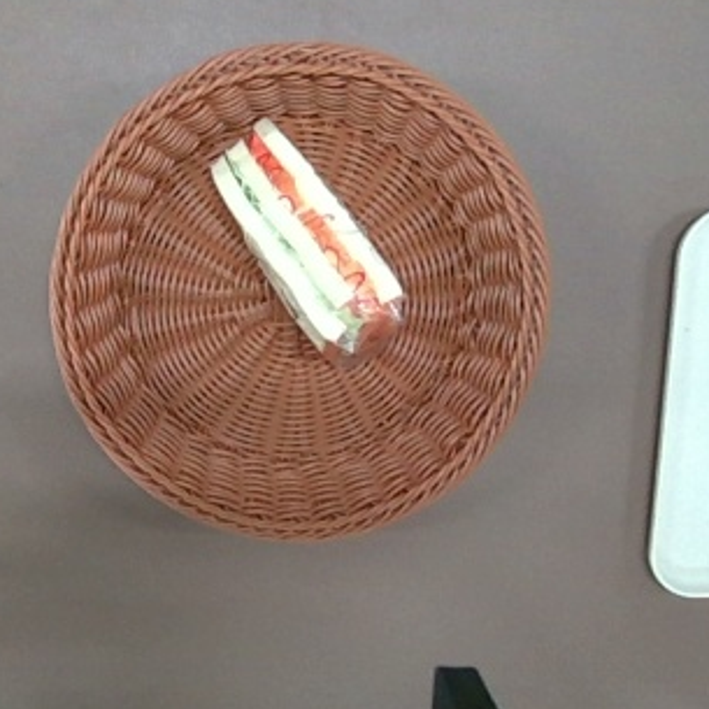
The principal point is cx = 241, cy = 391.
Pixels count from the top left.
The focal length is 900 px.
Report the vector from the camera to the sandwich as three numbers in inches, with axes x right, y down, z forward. 1.3, -3.1, 18.8
